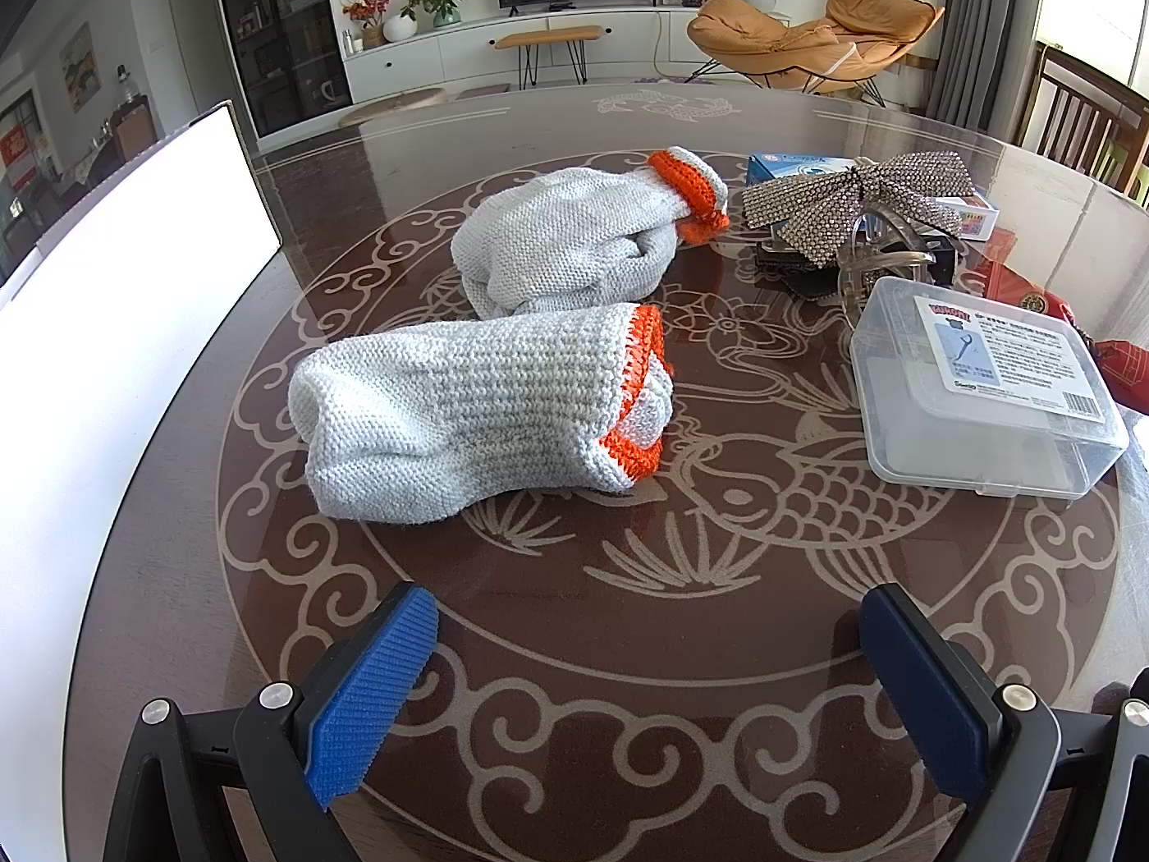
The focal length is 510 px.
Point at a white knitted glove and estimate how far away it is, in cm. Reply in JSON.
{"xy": [426, 420], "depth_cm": 11.8}
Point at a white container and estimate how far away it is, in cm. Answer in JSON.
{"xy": [941, 424], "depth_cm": 12.5}
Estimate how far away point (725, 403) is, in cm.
16.9
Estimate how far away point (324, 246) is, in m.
0.250
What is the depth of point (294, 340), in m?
0.198
